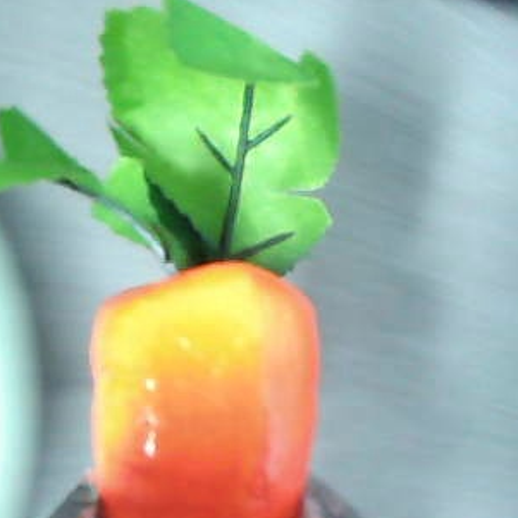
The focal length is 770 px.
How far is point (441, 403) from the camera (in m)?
0.184
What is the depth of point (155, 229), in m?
0.117
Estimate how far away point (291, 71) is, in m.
0.117
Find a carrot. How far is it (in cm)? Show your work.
Location: (205, 355)
Edges: (101, 514), (300, 510)
Span in the image = √((300 - 101)² + (514 - 510)²) = 199 px
Real span ≈ 2.9 cm
Depth = focal length · real span / span in the image = 770 · 2.9 / 199 = 11.2 cm
